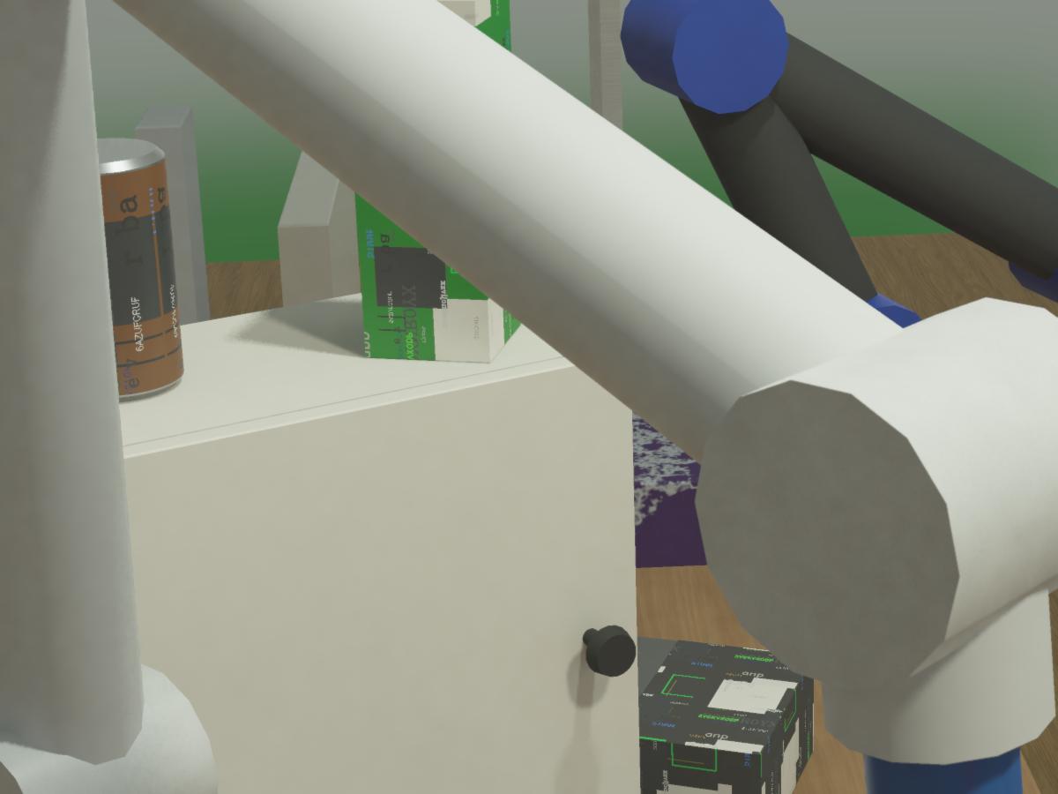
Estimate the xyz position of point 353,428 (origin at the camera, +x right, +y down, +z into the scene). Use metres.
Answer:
(-0.086, 0.015, 1.124)

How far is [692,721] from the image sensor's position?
52.20 inches

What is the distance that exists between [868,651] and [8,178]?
17.57 inches

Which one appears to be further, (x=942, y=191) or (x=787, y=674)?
(x=942, y=191)

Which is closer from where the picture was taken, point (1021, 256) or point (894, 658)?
point (894, 658)

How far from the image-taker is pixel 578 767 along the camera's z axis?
1.250 m

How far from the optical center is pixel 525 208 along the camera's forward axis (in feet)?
2.261

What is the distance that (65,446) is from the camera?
951 mm

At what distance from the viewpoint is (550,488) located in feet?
3.905

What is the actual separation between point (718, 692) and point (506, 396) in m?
0.293

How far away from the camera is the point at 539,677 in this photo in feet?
4.002

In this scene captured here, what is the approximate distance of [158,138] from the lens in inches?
159.57

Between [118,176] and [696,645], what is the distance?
1.674 ft

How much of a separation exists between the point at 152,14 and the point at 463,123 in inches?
5.83

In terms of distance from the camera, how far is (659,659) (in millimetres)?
1556

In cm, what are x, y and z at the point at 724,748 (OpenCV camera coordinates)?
(11.1, 19.9, 129.3)

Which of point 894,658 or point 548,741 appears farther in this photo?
point 548,741
